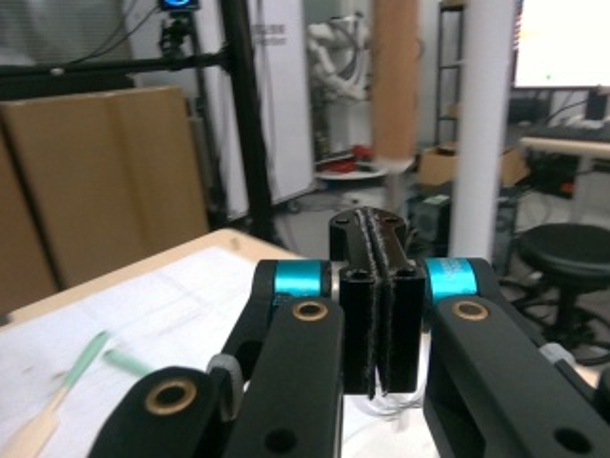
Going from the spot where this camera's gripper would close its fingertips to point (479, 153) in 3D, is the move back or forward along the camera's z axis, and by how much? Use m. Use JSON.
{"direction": "forward", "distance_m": 0.074}

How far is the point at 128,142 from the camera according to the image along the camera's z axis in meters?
1.957

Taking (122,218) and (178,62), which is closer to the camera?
(178,62)

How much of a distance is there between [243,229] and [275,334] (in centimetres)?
238.8

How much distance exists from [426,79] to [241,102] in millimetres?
2252

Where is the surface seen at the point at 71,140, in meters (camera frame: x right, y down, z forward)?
(-0.997, -0.380, 1.800)

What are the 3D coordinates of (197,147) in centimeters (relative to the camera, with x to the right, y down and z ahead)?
(-58.9, -44.6, 229.9)

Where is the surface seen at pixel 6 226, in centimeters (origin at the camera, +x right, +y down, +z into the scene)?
(-125.2, -1.2, 177.7)

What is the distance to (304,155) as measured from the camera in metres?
2.766

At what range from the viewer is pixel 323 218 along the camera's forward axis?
2.666 meters

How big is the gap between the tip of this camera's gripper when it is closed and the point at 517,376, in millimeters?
62

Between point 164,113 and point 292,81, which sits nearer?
point 164,113

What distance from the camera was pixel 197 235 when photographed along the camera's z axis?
230.0cm

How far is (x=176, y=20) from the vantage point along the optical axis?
130.5cm

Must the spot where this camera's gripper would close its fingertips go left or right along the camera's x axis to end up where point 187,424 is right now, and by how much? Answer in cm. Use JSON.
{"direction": "left", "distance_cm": 2.7}

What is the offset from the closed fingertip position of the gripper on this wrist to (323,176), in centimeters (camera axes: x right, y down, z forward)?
(12.3, -39.3, 294.1)

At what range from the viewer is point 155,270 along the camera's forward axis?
0.768 meters

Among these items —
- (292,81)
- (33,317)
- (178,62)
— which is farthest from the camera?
(292,81)

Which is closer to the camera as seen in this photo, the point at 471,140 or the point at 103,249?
the point at 471,140

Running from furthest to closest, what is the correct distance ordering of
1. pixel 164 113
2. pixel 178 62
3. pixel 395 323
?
pixel 164 113 → pixel 178 62 → pixel 395 323

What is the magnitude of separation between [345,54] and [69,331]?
283.6 centimetres

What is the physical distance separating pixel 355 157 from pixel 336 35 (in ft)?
2.900

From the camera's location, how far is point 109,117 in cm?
188.4

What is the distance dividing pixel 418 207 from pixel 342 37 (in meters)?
1.754

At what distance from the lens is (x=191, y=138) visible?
217.2 cm

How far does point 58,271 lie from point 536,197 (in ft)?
9.185

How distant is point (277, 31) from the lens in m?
2.379
